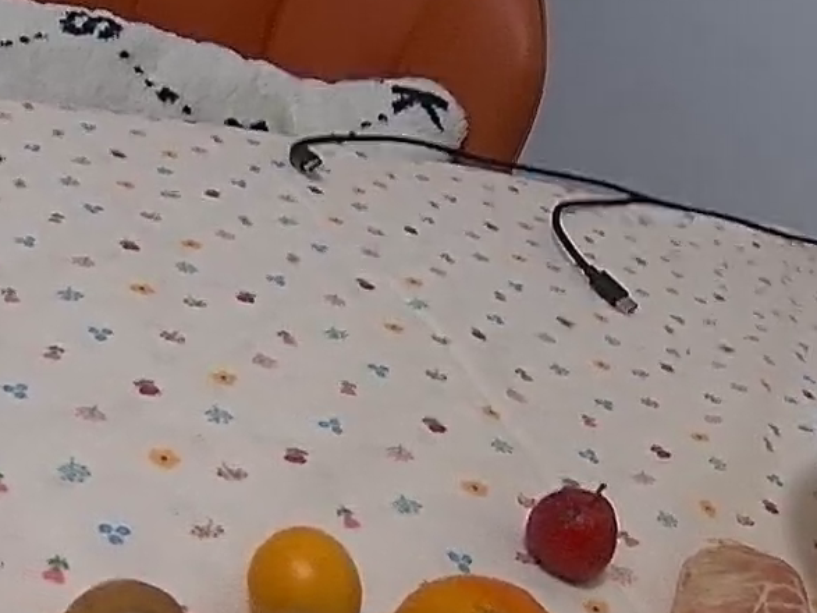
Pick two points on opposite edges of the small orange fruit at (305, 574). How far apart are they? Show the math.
Actual size ≈ 2.4 cm
Opposite edges: (248, 569), (359, 580)
Size in the image = √((359 - 248)² + (580 - 569)²) = 112 px
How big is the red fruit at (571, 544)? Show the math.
Actual size ≈ 2.6 cm
Opposite edges: (571, 485), (571, 583)
Size in the image = 583 - 485 = 98 px
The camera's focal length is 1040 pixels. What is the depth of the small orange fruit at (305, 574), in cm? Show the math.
Depth = focal length · actual size / size in the image = 1040 · 2.4 / 112 = 22.3 cm
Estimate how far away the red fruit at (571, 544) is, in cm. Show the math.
Depth = focal length · actual size / size in the image = 1040 · 2.6 / 98 = 27.6 cm
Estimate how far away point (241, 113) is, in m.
0.81
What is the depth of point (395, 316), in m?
0.37
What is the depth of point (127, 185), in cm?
40.8
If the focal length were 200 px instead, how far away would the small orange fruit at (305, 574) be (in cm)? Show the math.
Depth = focal length · actual size / size in the image = 200 · 2.4 / 112 = 4.3 cm
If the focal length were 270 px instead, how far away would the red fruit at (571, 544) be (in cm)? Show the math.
Depth = focal length · actual size / size in the image = 270 · 2.6 / 98 = 7.2 cm
